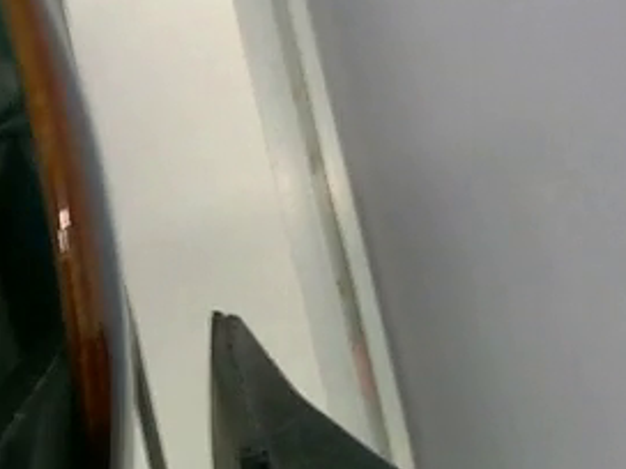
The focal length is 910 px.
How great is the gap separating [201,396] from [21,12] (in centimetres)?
25.7

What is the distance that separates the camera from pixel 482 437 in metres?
0.412

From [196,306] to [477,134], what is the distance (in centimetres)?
13.2

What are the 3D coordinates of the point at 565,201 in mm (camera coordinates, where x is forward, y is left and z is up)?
(349, -91, 12)

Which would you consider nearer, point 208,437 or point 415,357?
point 208,437

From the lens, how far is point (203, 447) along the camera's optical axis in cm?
36.0

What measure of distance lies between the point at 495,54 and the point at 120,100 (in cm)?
14.7

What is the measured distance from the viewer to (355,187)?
0.434 meters

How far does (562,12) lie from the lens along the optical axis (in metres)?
0.331

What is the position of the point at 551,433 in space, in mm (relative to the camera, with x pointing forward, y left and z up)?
(379, -93, -79)

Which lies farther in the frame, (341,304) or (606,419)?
(341,304)

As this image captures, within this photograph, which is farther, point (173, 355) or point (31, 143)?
point (173, 355)

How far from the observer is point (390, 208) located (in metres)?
0.431

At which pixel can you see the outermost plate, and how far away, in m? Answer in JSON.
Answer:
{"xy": [63, 235], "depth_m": 0.120}

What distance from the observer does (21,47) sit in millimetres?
122

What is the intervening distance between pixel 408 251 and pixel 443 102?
0.243 ft

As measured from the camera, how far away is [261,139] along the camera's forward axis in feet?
1.276

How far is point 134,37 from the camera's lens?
0.363 m
